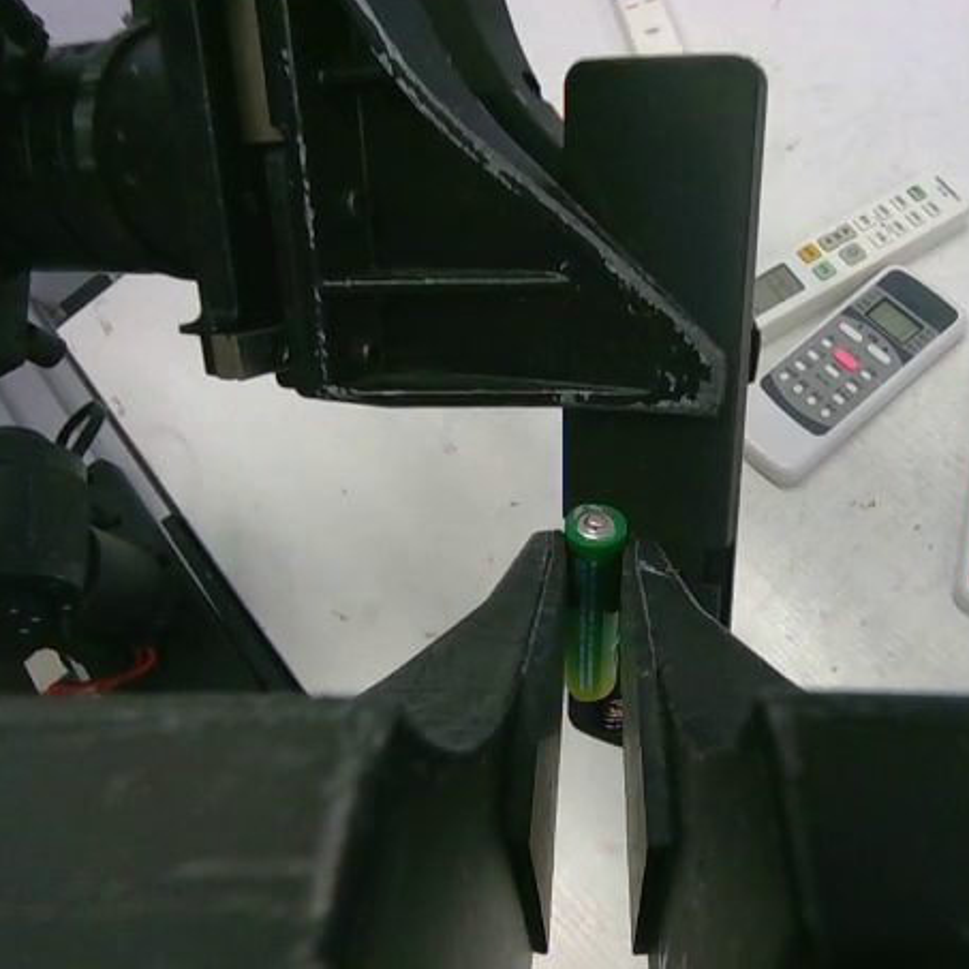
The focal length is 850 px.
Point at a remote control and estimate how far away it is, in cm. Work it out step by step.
Location: (910, 219)
Edge pixels: (834, 220), (869, 277)
Span in pixels = √((869 - 834)² + (277 - 220)²) = 67 px
Actual span ≈ 3.8 cm
Depth = focal length × actual span / span in pixels = 850 × 3.8 / 67 = 48.2 cm
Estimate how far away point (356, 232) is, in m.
0.167
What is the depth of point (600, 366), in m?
0.162
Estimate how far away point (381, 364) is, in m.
0.177
